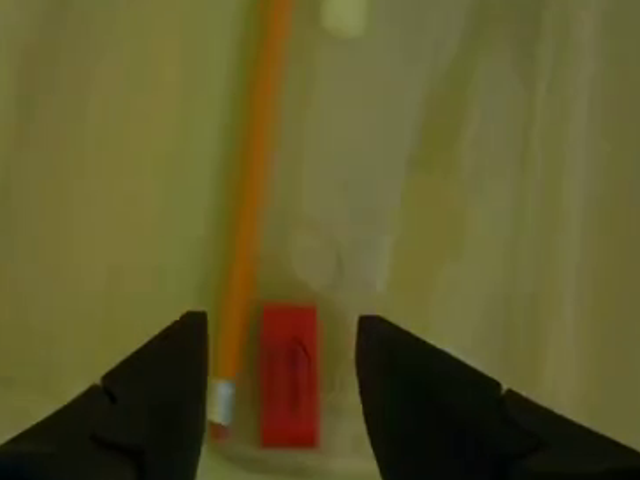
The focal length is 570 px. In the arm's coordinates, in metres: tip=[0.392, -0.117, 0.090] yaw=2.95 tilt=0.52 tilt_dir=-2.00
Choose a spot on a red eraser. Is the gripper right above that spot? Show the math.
Red eraser: pixel (287, 377)
Where the gripper would land: (239, 343)
Error right in the picture ≈ 0.016 m
Error up in the picture ≈ -0.011 m
Picture right, in the arm's axes = (cos(yaw), sin(yaw)) = (cos(2.95), sin(2.95)) = (-0.982, 0.190)
Picture up, in the arm's axes = (-sin(yaw), cos(yaw)) = (-0.190, -0.982)
Move = error right × picture right + error up × picture up = 0.016 × (-0.982, 0.190) + (-0.011) × (-0.190, -0.982) = (-0.014, 0.014) m
New position = tip + move = (0.392, -0.117) + (-0.014, 0.014) = (0.378, -0.103) m
Distance to move = √((-0.014)² + 0.014²) = 0.01980 m
Lined up (within 0.02 m)? 0.01980 < 0.02, so yes
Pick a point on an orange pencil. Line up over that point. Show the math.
Orange pencil: pixel (248, 190)
Where the gripper would land: (239, 343)
Error right in the picture ≈ 0.004 m
Error up in the picture ≈ 0.054 m
Picture right, in the arm's axes = (cos(yaw), sin(yaw)) = (cos(2.95), sin(2.95)) = (-0.982, 0.190)
Picture up, in the arm's axes = (-sin(yaw), cos(yaw)) = (-0.190, -0.982)
Move = error right × picture right + error up × picture up = 0.004 × (-0.982, 0.190) + 0.054 × (-0.190, -0.982) = (-0.014, -0.052) m
New position = tip + move = (0.392, -0.117) + (-0.014, -0.052) = (0.378, -0.169) m
Distance to move = √((-0.014)² + (-0.052)²) = 0.054 m
Lined up to begin with (within 0.02 m)? 0.054 ≥ 0.02, so no
